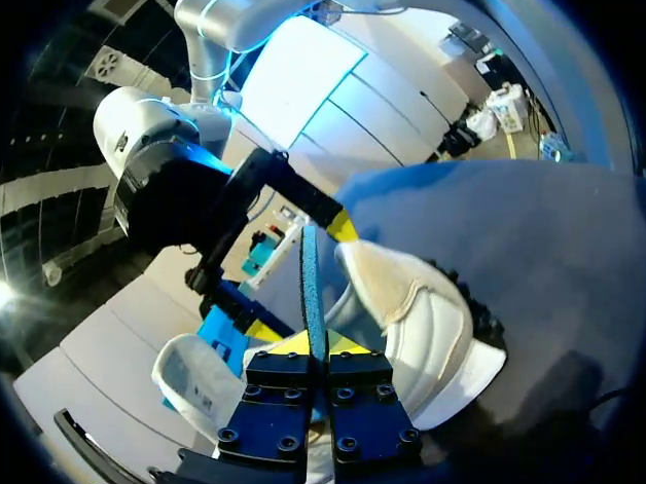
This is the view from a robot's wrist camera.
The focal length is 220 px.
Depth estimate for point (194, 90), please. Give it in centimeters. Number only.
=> 39.8
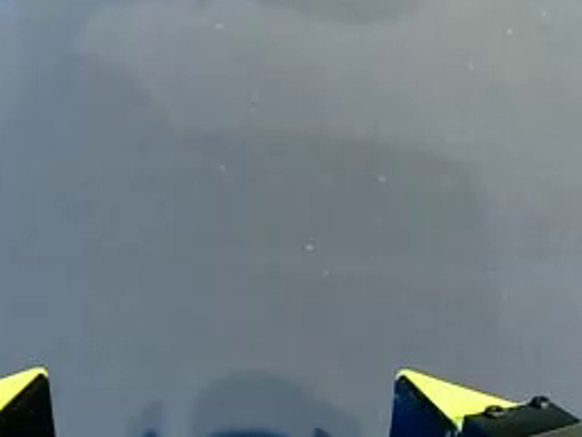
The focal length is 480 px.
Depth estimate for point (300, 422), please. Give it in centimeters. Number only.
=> 24.4
